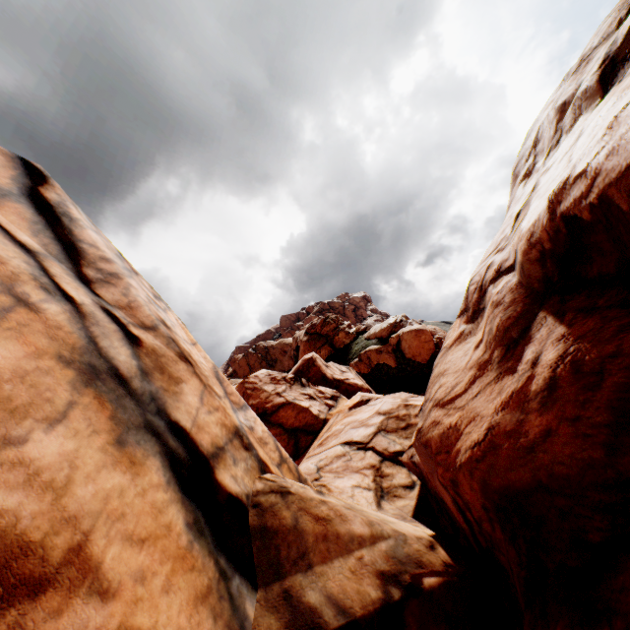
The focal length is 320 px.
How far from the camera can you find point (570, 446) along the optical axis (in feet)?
14.5

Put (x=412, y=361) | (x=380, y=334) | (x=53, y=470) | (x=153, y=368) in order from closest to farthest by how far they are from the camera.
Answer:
(x=53, y=470)
(x=153, y=368)
(x=412, y=361)
(x=380, y=334)

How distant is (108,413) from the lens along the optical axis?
442cm

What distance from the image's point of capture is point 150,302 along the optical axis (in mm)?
7691

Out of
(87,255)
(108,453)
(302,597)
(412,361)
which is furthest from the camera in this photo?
(412,361)

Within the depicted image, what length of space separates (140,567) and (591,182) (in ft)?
25.5

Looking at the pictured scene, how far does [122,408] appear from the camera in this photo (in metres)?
4.70

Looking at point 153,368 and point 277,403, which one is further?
point 277,403

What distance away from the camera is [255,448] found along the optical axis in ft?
24.9

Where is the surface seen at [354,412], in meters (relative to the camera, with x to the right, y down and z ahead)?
(1.98, 4.88, 15.68)

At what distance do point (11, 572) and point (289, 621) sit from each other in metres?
3.59

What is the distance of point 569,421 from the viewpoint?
4.50 metres

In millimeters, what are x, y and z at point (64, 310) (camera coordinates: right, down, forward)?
(-3827, -68, 4812)

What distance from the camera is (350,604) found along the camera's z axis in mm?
4629

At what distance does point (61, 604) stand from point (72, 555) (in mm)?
377

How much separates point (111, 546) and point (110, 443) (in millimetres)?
1209

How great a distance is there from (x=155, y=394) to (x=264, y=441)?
409 centimetres

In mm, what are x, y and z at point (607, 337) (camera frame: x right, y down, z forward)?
(4213, 319, 4531)

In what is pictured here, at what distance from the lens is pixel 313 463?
11.7 metres

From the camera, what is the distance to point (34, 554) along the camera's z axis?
2828mm

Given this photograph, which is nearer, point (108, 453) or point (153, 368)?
point (108, 453)

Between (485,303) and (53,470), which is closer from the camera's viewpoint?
(53,470)

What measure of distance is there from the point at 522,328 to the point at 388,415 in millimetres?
7993
